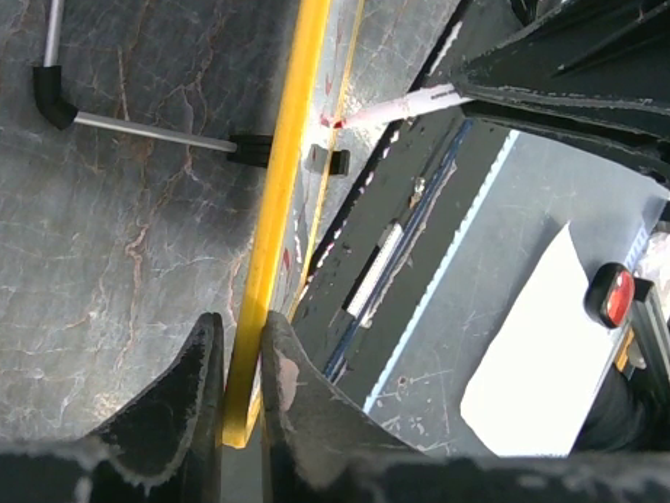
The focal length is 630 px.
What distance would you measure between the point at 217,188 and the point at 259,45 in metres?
0.074

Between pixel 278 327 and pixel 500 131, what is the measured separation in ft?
1.356

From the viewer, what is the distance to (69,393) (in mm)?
277

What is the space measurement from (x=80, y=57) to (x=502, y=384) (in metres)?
0.494

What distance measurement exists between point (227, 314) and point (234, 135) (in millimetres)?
97

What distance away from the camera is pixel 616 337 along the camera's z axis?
82.8 cm

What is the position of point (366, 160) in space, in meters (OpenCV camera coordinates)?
(0.018, -0.056, 0.396)

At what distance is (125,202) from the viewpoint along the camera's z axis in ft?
0.904

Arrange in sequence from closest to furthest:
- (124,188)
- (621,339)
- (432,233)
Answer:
(124,188)
(432,233)
(621,339)

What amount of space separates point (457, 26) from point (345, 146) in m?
0.127

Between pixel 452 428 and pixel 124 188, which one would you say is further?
pixel 452 428

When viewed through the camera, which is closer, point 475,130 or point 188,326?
point 188,326

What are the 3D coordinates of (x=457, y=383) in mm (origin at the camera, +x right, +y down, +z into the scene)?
(100, 111, 551)

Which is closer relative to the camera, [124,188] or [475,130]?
[124,188]

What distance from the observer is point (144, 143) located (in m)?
0.275

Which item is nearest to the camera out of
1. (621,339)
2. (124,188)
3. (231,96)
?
(124,188)

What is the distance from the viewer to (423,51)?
410 mm

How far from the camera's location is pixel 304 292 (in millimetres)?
381

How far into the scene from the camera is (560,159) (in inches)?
23.31

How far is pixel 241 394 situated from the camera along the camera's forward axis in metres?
0.094

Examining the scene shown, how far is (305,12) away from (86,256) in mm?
186

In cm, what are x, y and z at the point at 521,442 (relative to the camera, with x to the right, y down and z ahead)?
(18.9, 19.9, 68.4)

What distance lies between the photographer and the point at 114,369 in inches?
11.54
